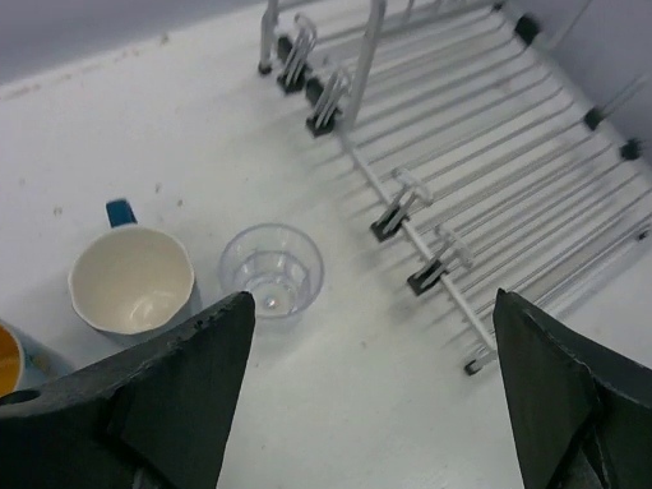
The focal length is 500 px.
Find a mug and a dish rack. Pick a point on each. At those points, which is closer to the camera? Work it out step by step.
Mug: at (132, 281), depth ≈ 35.7 cm
Dish rack: at (507, 178), depth ≈ 60.8 cm
Compare the depths: 35.7 < 60.8
Closer: mug
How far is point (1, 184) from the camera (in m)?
0.463
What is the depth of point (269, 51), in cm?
54.7
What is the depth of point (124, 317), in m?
0.352
